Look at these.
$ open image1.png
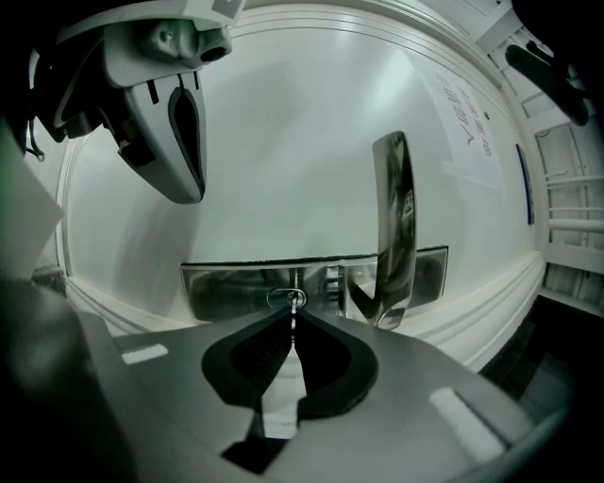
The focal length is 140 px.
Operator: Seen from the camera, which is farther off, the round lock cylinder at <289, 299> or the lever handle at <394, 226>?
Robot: round lock cylinder
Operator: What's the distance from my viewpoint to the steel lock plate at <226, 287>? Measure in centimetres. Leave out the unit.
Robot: 13.5
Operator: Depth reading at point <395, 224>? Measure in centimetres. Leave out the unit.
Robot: 7.6
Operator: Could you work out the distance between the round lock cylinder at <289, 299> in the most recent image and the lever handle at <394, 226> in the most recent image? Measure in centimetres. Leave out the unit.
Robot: 11.1
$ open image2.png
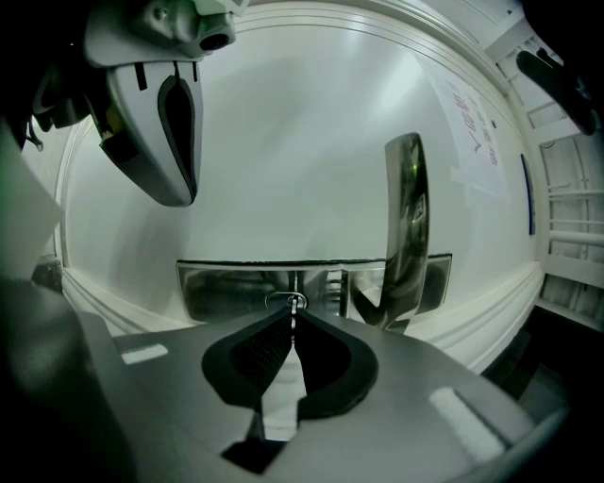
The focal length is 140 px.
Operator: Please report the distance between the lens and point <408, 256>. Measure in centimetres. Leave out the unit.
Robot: 6.9
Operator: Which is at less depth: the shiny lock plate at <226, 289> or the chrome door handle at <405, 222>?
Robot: chrome door handle
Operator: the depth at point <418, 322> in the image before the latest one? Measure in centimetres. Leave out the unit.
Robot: 12.9
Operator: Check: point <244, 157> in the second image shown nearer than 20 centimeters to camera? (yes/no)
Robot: Yes
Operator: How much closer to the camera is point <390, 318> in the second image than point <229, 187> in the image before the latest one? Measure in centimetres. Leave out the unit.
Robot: 6.4
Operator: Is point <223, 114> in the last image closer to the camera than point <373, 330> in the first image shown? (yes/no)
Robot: No
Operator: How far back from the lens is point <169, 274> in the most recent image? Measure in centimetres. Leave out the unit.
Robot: 13.5
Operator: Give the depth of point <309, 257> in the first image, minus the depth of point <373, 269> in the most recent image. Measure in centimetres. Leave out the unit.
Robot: 2.2
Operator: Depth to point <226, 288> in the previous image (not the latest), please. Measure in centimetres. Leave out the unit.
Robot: 13.5
